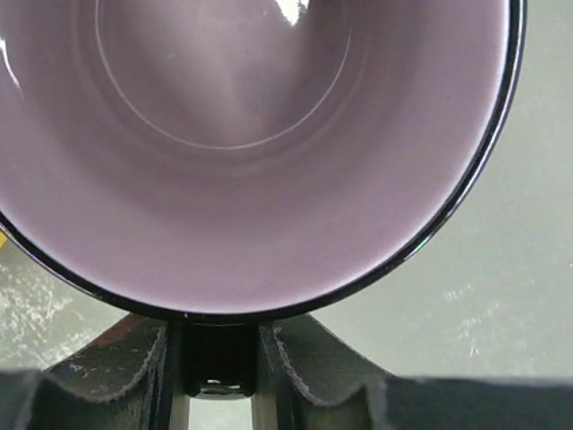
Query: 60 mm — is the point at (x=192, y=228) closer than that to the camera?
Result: nope
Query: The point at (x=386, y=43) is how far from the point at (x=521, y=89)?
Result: approximately 104 mm
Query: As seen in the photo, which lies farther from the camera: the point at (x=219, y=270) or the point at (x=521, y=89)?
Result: the point at (x=521, y=89)
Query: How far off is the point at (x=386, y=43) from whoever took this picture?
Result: approximately 117 mm
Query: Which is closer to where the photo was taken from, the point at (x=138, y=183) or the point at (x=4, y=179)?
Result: the point at (x=4, y=179)
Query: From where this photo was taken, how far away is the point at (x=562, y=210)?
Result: approximately 223 mm
